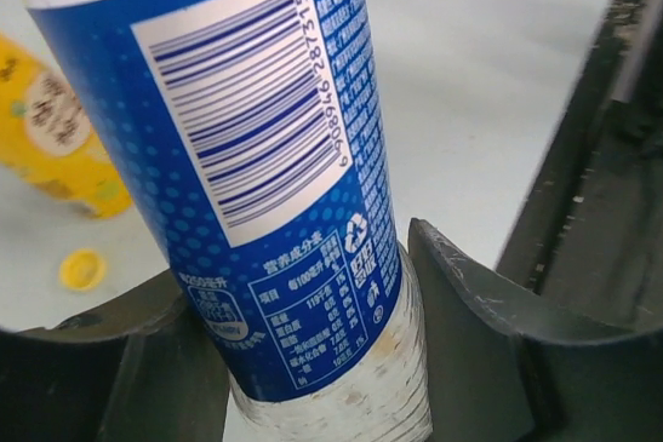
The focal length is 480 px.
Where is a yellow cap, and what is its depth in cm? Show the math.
Pixel: (83, 270)
Opposite edges: (59, 270), (106, 270)
Apparent size = 106 - 59 = 47 px
Real size ≈ 3.4 cm
Distance = focal length · real size / apparent size = 480 · 3.4 / 47 = 34.7 cm
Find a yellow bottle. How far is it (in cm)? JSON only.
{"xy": [15, 107], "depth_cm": 25.6}
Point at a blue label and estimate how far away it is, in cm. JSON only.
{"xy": [223, 79], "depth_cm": 6.4}
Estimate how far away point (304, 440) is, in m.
0.11
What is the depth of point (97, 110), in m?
0.07
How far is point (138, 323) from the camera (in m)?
0.07
